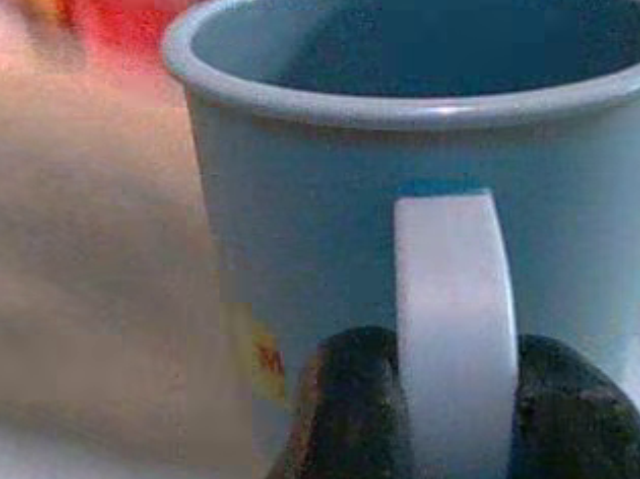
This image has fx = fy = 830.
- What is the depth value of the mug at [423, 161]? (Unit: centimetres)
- 9.9 cm.
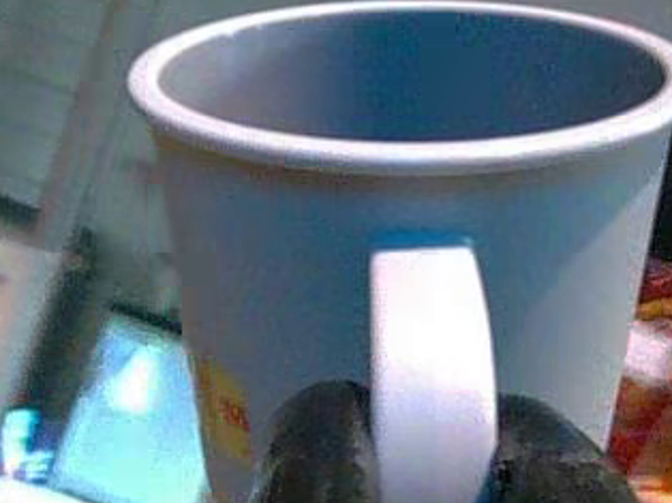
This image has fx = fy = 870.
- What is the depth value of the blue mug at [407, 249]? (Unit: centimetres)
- 10.1 cm.
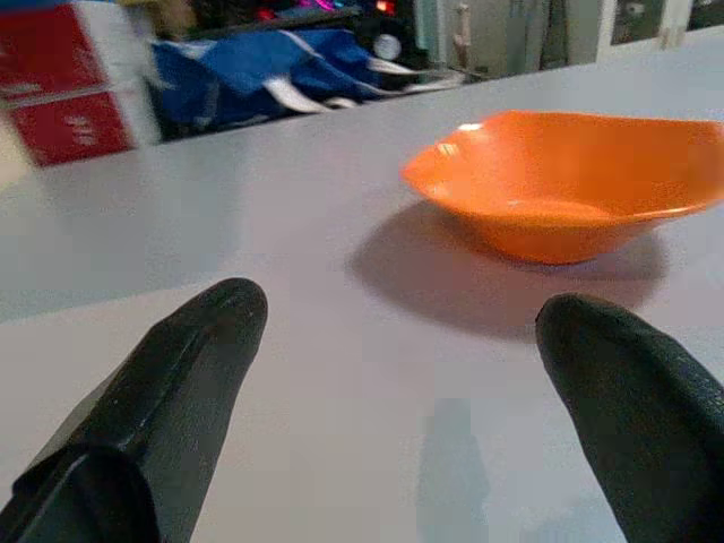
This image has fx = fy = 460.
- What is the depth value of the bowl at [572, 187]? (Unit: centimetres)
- 33.4 cm.
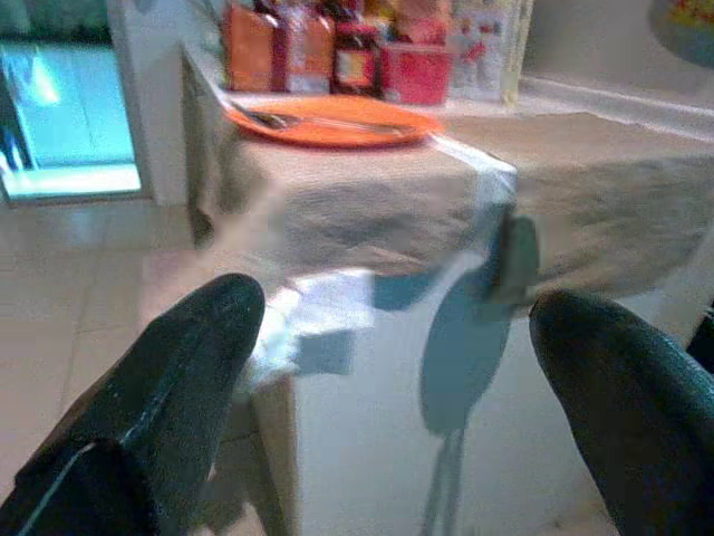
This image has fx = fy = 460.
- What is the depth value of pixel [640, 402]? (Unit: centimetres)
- 6.7 cm.
